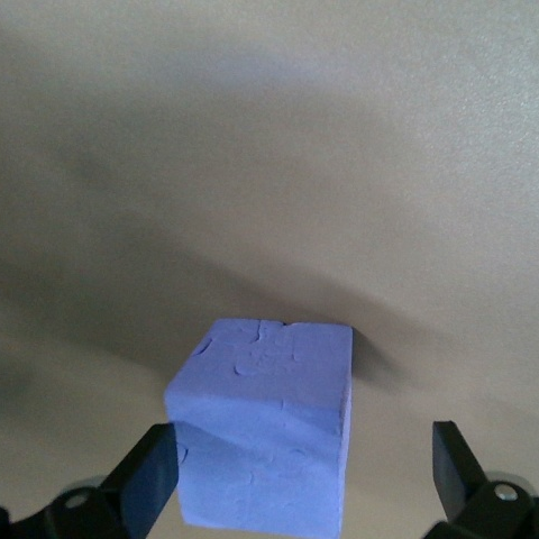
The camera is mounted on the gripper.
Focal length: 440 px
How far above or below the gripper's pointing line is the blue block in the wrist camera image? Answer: Up: 0.02 meters.
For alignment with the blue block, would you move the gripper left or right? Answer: Left.
